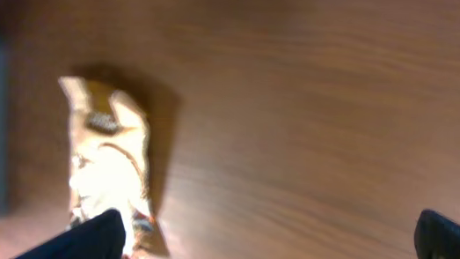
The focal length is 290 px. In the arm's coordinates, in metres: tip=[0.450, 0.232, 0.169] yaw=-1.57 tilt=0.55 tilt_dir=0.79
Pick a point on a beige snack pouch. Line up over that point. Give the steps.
Beige snack pouch: at (108, 129)
Going straight down, the gripper lands at: (344, 150)
Gap right in the picture: about -0.271 m
Gap up in the picture: about 0.010 m
Picture right, in the arm's axes = (cos(yaw), sin(yaw)) = (cos(-1.57), sin(-1.57)) = (0.001, -1.000)
Picture up, in the arm's axes = (-sin(yaw), cos(yaw)) = (1.000, 0.001)
Move = gap right * picture right + gap up * picture up = -0.271 * (0.001, -1.000) + 0.010 * (1.000, 0.001) = (0.010, 0.271) m
Target = tip + move = (0.450, 0.232) + (0.010, 0.271) = (0.460, 0.503) m
Distance to move = sqrt(0.010^2 + 0.271^2) = 0.271 m
Lined up already (within 0.02 m)? 0.271 >= 0.02, so no
